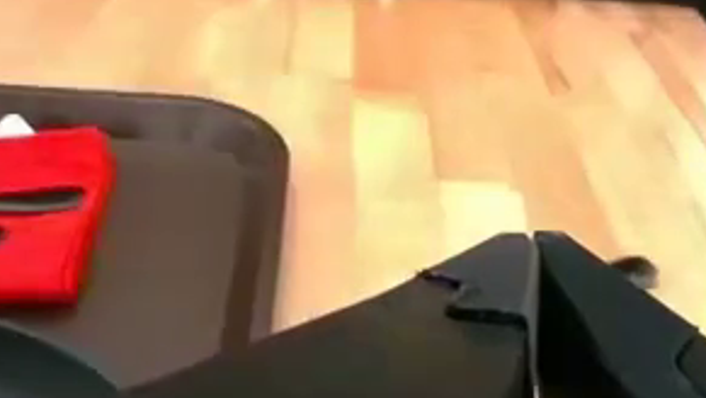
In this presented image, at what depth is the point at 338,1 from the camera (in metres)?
0.658

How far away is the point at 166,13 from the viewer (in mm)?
616

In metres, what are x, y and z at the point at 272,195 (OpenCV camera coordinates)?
(-0.041, -0.002, 0.417)

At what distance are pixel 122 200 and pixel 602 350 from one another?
38.3 centimetres

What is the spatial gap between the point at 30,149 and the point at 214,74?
157 mm

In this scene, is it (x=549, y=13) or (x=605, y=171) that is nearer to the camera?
(x=605, y=171)

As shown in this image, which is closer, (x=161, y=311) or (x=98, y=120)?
(x=161, y=311)

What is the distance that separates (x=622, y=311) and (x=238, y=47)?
52.8cm

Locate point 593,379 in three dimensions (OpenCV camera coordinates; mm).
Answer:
(21, 16, 69)

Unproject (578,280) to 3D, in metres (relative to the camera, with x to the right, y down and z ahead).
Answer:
(0.025, 0.009, 0.085)

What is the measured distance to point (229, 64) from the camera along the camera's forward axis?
558mm

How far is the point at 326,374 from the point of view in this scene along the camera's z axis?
0.214ft

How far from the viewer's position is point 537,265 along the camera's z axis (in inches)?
3.60

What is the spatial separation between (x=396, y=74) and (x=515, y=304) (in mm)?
497

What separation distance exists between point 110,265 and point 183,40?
9.65 inches

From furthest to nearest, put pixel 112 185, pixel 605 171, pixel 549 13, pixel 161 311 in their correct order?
pixel 549 13, pixel 605 171, pixel 112 185, pixel 161 311

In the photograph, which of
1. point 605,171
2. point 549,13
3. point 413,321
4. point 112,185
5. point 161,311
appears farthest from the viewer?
point 549,13

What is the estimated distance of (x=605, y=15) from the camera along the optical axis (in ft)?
2.221

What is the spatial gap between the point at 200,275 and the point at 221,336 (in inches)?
1.57

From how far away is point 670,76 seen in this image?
0.593 meters

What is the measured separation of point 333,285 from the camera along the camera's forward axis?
0.391m

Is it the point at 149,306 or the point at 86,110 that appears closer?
the point at 149,306

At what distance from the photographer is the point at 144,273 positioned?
1.261ft
